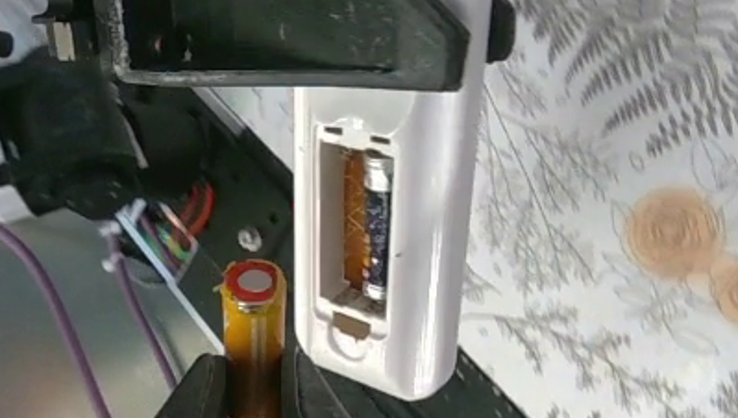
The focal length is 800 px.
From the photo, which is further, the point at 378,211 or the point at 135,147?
the point at 135,147

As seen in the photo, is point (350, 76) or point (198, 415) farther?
point (350, 76)

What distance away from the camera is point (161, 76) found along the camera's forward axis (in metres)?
0.191

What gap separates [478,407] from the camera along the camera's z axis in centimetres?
42.8

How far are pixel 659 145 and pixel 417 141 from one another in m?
0.224

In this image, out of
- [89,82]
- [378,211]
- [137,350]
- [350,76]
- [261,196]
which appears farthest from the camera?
[137,350]

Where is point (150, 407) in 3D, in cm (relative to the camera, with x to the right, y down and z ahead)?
(-15.8, 14.4, 55.7)

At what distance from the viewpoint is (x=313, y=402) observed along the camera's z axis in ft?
0.365

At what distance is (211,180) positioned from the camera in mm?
517

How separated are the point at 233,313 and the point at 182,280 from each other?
425mm

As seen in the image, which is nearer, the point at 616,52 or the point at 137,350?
the point at 616,52

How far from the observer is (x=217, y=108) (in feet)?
1.719

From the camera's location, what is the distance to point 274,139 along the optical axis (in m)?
0.499

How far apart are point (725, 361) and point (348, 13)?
0.270 metres

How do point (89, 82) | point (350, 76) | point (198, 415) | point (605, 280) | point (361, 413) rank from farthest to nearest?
1. point (361, 413)
2. point (89, 82)
3. point (605, 280)
4. point (350, 76)
5. point (198, 415)

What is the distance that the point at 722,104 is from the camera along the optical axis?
14.49 inches

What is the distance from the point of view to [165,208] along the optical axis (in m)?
0.539

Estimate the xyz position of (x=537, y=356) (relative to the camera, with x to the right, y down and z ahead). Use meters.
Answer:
(0.083, 0.074, 0.411)

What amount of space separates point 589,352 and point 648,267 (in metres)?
0.049

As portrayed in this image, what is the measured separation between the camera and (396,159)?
0.195 metres

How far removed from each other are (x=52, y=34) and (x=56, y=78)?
0.246 m

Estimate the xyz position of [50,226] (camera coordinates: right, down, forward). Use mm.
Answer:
(-256, 13, 617)

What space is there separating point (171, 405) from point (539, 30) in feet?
1.119
